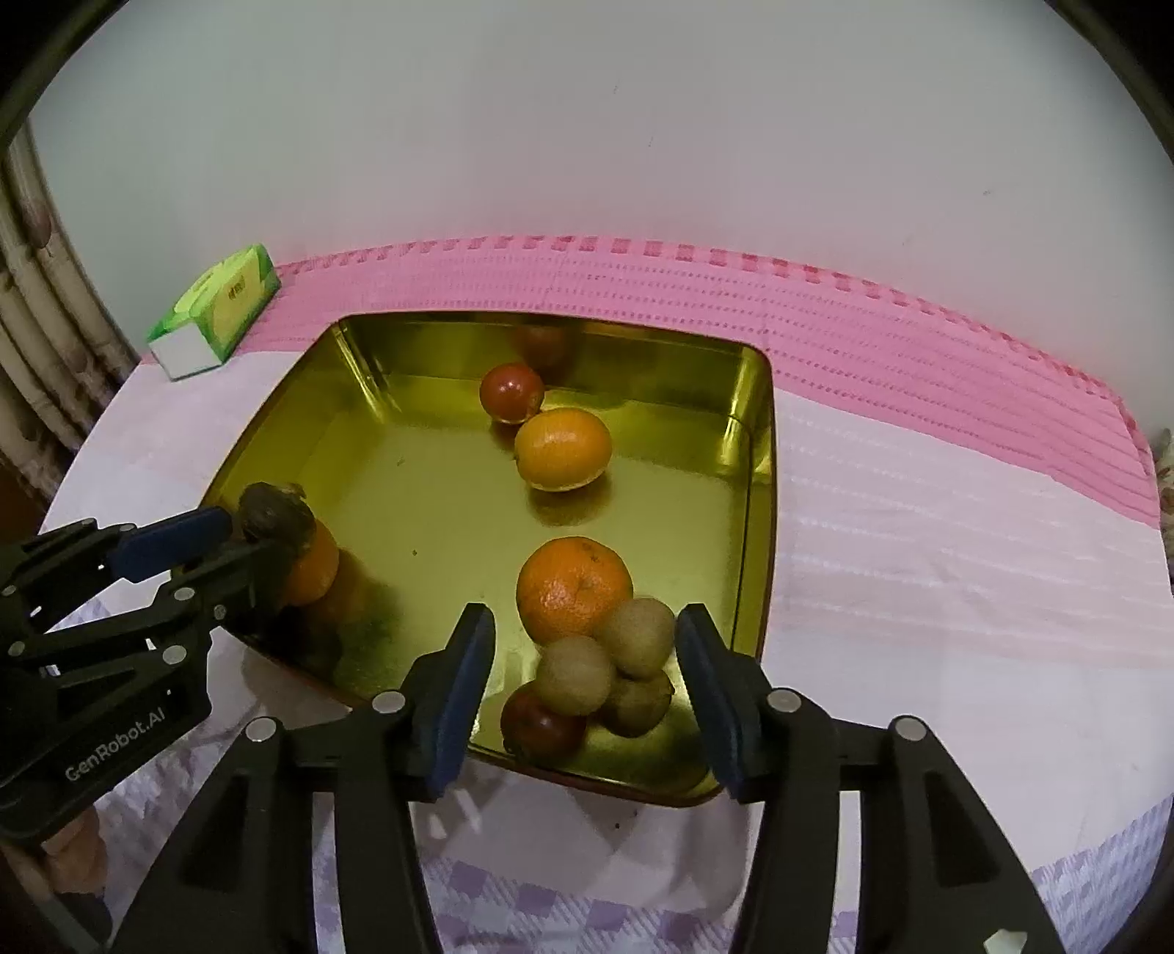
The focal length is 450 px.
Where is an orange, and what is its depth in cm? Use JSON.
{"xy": [573, 588], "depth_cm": 14.2}
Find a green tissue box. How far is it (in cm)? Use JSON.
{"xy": [217, 316], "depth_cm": 28.3}
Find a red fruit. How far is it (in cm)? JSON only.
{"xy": [540, 727], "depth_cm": 12.6}
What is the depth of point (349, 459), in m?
0.222
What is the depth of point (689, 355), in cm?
19.0
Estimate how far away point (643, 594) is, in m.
0.172
